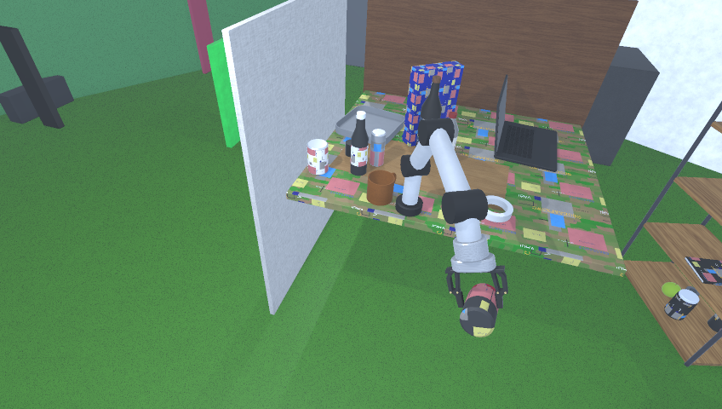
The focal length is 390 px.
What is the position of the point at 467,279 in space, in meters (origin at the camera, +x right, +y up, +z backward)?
(0.551, -0.384, -1.989)

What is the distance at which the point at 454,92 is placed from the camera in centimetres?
150.7

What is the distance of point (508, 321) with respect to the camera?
5.900 feet

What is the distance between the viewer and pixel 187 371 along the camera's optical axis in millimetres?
1548

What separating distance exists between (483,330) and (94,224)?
224.8 centimetres

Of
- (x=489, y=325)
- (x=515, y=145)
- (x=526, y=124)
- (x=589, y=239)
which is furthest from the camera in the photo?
(x=526, y=124)

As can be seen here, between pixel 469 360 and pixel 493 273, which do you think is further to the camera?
pixel 469 360

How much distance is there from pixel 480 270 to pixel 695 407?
1.458 metres

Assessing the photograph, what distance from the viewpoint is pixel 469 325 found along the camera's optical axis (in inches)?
31.49

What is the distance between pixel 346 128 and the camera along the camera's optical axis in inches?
65.62

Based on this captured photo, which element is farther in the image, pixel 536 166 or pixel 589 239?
pixel 536 166

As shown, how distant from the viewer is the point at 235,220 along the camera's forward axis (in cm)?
226.2

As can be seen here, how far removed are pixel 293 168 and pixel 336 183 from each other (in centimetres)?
33.7

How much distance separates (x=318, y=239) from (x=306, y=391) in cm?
84.7

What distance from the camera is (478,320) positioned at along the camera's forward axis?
78.9 centimetres

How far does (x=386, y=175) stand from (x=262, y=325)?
93.2cm

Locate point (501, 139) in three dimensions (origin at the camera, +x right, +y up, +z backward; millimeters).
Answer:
(593, 276, -1633)

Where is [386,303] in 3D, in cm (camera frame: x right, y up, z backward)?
(12.4, -47.5, -184.7)

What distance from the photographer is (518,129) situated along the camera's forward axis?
5.616 feet

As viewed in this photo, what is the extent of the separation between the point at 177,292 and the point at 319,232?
0.773m

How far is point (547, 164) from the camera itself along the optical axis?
4.884 feet

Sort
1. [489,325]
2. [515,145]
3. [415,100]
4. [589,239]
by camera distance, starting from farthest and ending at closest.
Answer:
[515,145] → [415,100] → [589,239] → [489,325]
